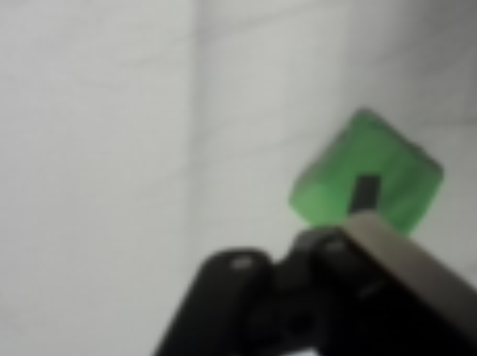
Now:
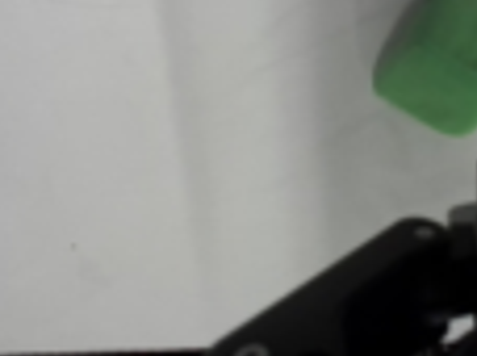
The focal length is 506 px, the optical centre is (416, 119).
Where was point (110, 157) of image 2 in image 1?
[41, 220]
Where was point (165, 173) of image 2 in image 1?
[88, 243]
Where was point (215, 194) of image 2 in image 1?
[131, 269]
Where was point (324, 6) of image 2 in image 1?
[255, 123]
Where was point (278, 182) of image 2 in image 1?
[191, 267]
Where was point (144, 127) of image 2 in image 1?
[76, 200]
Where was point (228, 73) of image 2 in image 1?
[160, 166]
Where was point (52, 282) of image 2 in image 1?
out of view
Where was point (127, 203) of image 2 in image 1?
[50, 263]
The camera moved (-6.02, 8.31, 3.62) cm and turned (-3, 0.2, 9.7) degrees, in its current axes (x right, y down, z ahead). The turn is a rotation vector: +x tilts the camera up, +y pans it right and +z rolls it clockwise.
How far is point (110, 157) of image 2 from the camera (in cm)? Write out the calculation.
Match in image 1: (41, 220)
Lens distortion: small
Without the rotation = (41, 220) rotated by (3, -0.2, -9.7) degrees = (63, 254)
Parallax in y = 254 - 157 = 97 px
Pixels from centre = 254 - 119 = 135 px
Depth = (focal length × move down - pixels from centre × move ahead) / parallax = (506 × 8.31 - 135 × 3.62) / 97 = (4204.86 - 488.7) / 97 = 3716.16 / 97 = 38.3 cm
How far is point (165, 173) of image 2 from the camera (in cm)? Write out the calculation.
Match in image 1: (88, 243)
Lens distortion: small
Without the rotation = (88, 243) rotated by (3, -0.2, -9.7) degrees = (113, 268)
Parallax in y = 268 - 173 = 95 px
Pixels from centre = 268 - 119 = 149 px
Depth = (focal length × move down - pixels from centre × move ahead) / parallax = (506 × 8.31 - 149 × 3.62) / 95 = (4204.86 - 539.38) / 95 = 3665.48 / 95 = 38.6 cm
